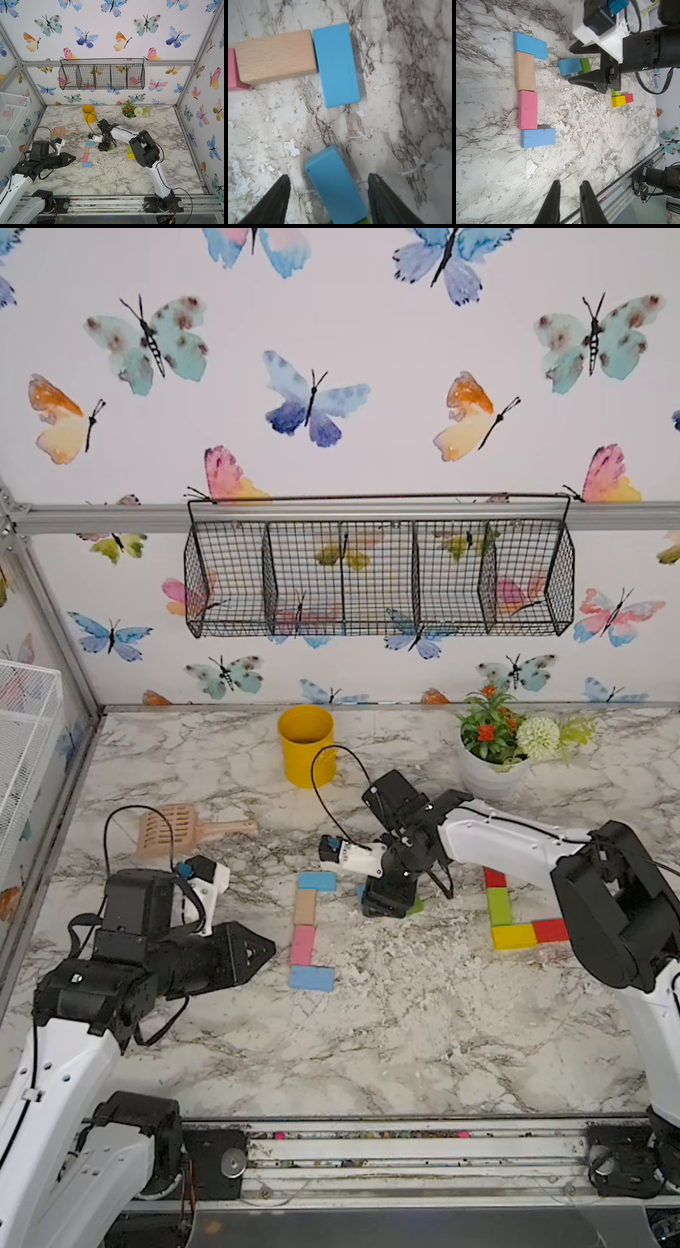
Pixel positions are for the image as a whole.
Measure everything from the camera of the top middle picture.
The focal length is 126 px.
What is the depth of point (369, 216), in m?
0.114
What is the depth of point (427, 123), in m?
0.113
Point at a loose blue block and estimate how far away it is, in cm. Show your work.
Position in the image: (334, 182)
Endpoints: (321, 199), (354, 182)
Apparent span = √((354 − 321)² + (199 − 182)²) = 37 px
Physical span ≈ 2.9 cm
Depth = focal length × physical span ÷ apparent span = 126 × 2.9 ÷ 37 = 9.9 cm
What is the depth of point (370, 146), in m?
0.113
